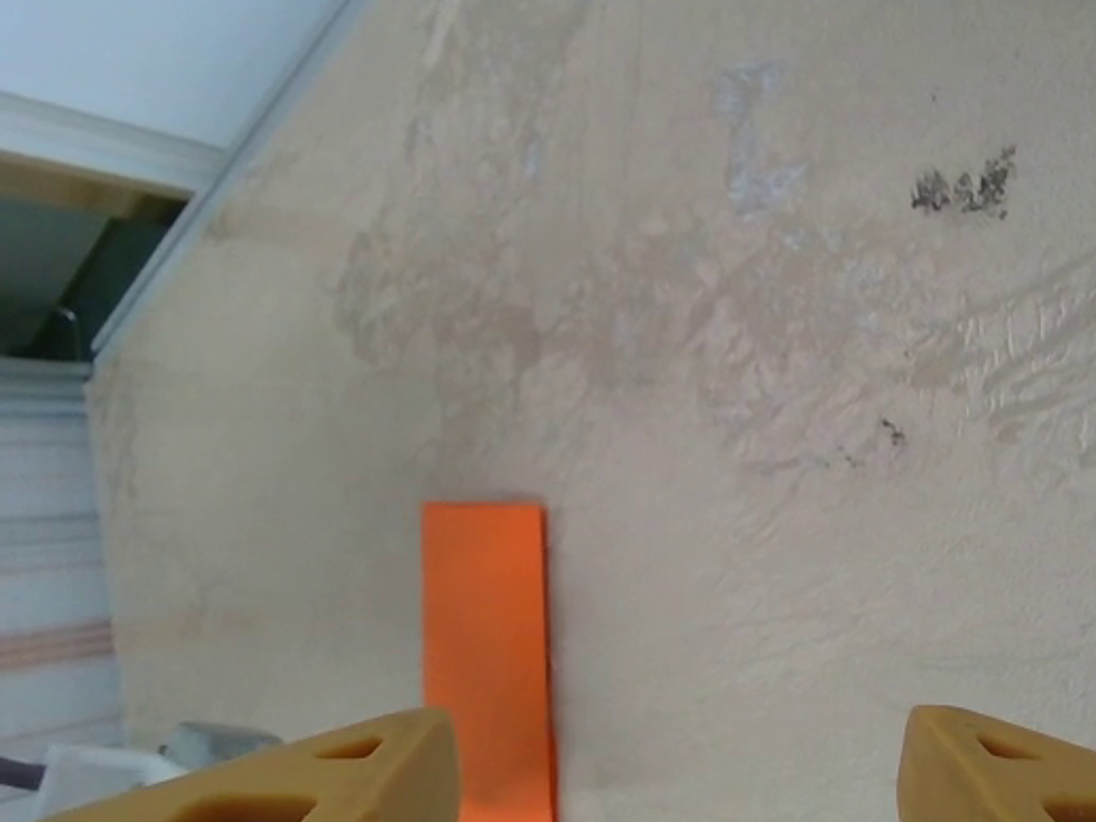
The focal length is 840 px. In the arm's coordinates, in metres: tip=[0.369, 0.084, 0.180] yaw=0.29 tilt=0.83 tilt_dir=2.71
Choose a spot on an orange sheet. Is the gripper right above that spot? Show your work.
Orange sheet: at (483, 546)
Where the gripper would land: (1083, 593)
Offset right in the picture ≈ -0.255 m
Offset up in the picture ≈ -0.001 m
Picture right, in the arm's axes = (cos(yaw), sin(yaw)) = (cos(0.29), sin(0.29)) = (0.958, 0.286)
Picture up, in the arm's axes = (-sin(yaw), cos(yaw)) = (-0.286, 0.958)
Move = offset right · picture right + offset up · picture up = -0.255 · (0.958, 0.286) + (-0.001) · (-0.286, 0.958) = (-0.244, -0.074) m
New position = tip + move = (0.369, 0.084) + (-0.244, -0.074) = (0.125, 0.010) m
Length of the move = √((-0.244)² + (-0.074)²) = 0.255 m
Lined up (within 0.02 m)? 0.255 ≥ 0.02, so no
